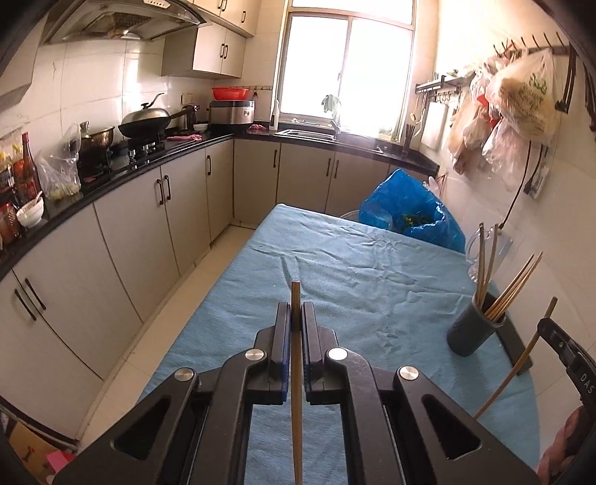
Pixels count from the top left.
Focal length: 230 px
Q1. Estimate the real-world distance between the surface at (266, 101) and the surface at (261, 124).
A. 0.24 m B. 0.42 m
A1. A

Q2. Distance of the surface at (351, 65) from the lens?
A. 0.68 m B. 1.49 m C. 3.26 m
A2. B

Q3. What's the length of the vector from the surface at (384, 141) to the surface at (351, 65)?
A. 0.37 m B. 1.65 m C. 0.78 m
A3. C

